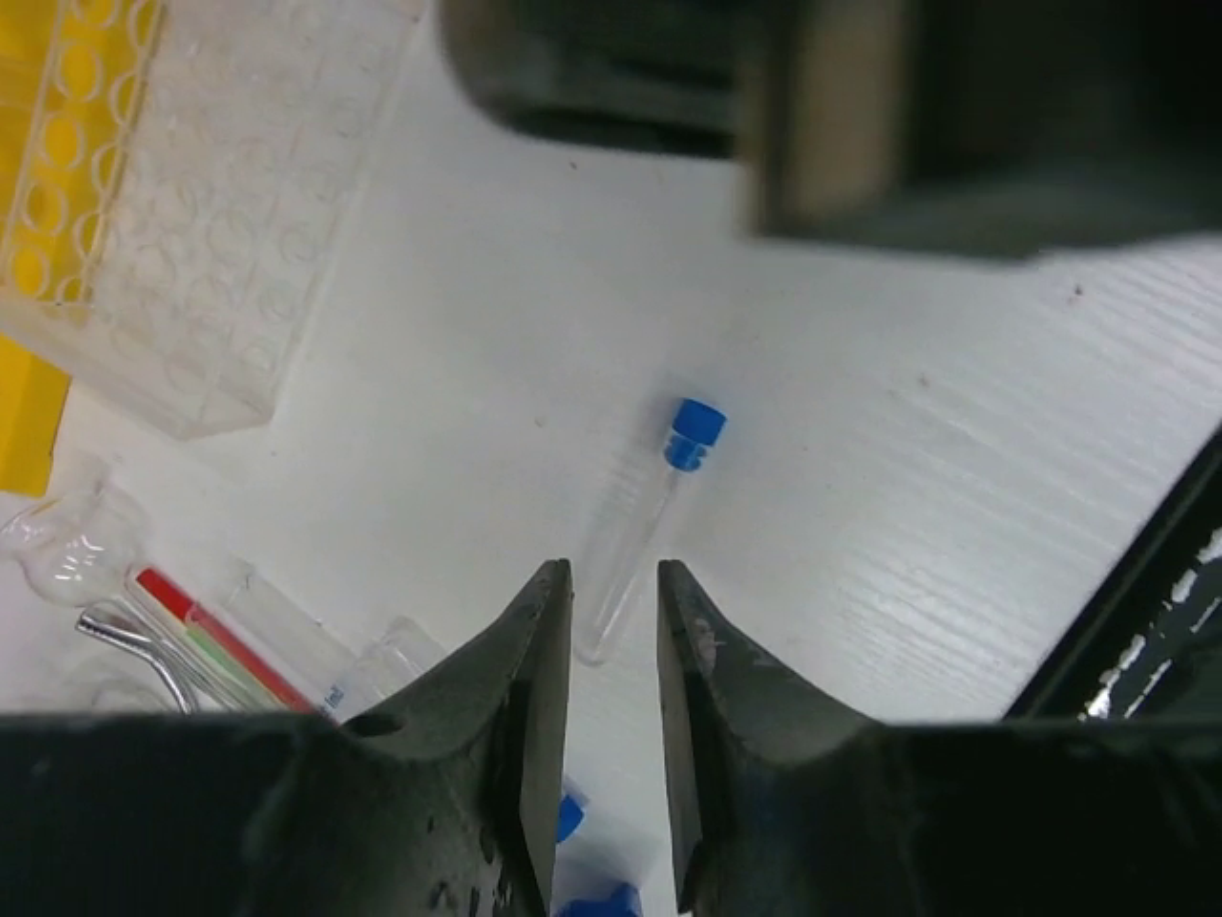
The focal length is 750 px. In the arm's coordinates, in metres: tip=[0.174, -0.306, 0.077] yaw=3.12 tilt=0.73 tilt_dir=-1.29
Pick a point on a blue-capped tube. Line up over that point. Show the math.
Blue-capped tube: pixel (640, 543)
Going straight down, the gripper lands at: (669, 483)
Offset right in the image: about -0.009 m
Offset up in the image: about -0.017 m
Image right, in the arm's axes = (cos(yaw), sin(yaw)) = (cos(3.12), sin(3.12)) = (-1.000, 0.022)
Image up, in the arm's axes = (-sin(yaw), cos(yaw)) = (-0.022, -1.000)
Move = offset right * image right + offset up * image up = -0.009 * (-1.000, 0.022) + (-0.017) * (-0.022, -1.000) = (0.009, 0.017) m
Goal = tip + move = (0.174, -0.306) + (0.009, 0.017) = (0.183, -0.289) m
Length of the move = sqrt(0.009^2 + 0.017^2) = 0.019 m
Already lined up (within 0.02 m)? 0.019 < 0.02, so yes
